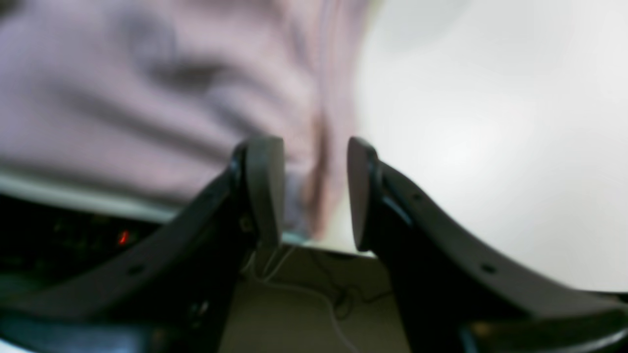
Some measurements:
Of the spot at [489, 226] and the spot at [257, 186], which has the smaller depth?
The spot at [257, 186]

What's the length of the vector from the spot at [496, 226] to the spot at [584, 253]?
Approximately 2.7 in

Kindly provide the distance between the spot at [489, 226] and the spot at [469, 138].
Approximately 2.3 in

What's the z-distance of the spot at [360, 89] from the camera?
Approximately 6.8 in

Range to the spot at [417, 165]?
Approximately 6.8 in

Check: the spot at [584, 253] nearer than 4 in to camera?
No

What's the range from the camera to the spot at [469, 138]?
Approximately 7.0 in

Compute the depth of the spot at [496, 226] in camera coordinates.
Approximately 7.0 in

